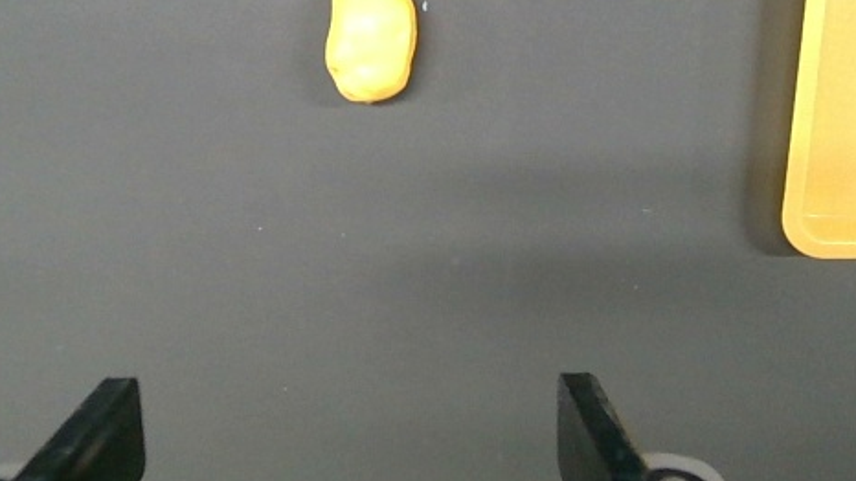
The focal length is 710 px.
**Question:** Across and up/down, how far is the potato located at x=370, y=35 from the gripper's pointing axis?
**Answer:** left: 0.009 m, up: 0.114 m

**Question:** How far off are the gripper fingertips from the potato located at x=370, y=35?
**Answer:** 0.362 m

